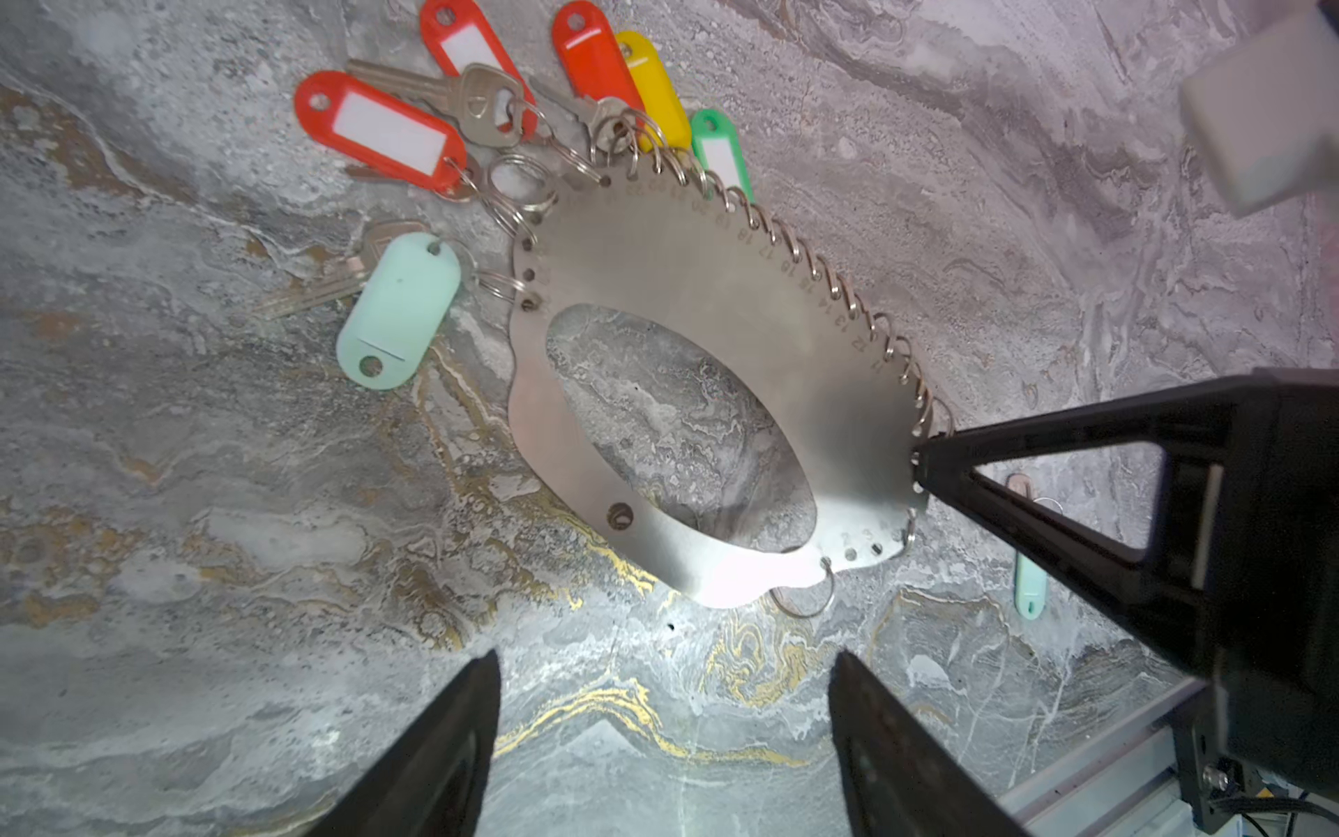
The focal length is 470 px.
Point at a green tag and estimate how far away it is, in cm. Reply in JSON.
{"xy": [411, 286], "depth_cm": 14.9}
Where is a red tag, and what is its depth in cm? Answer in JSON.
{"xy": [351, 117], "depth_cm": 14.7}
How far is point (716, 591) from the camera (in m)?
0.183
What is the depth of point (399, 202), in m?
0.152
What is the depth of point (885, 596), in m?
0.218
